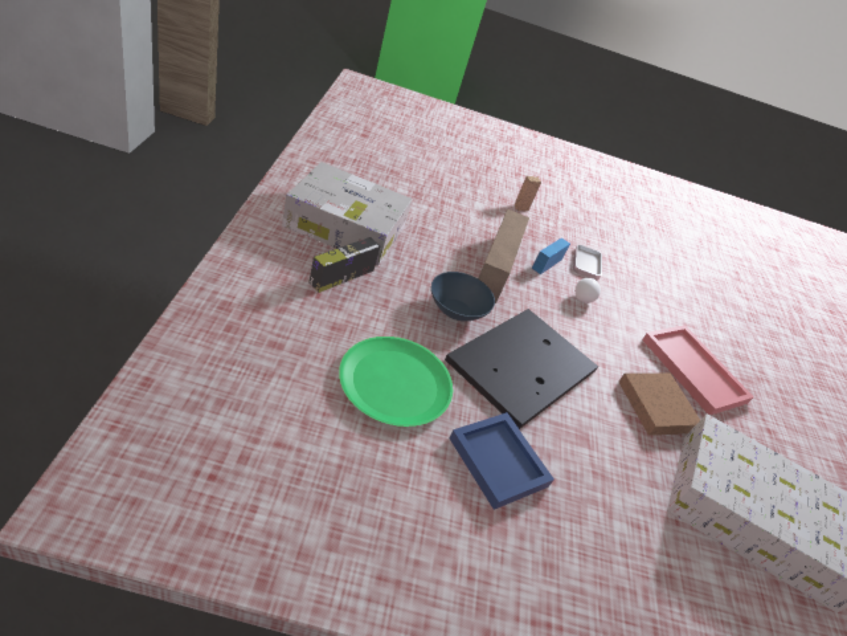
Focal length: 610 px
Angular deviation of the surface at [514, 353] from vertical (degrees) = 90
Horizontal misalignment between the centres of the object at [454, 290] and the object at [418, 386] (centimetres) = 17.8
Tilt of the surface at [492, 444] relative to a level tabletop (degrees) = 0
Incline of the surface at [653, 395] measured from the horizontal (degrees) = 0
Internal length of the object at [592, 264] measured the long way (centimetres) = 7.5
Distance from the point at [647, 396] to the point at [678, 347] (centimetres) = 16.3
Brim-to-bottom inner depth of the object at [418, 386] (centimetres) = 0.8
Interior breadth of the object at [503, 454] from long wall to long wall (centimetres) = 6.3
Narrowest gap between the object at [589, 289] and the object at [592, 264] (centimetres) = 5.0
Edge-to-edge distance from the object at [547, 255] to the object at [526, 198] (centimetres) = 12.5
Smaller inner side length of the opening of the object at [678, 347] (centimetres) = 7.3
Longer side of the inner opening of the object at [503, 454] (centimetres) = 8.0
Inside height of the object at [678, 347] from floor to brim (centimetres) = 0.9
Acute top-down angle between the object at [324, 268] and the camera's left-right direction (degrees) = 45
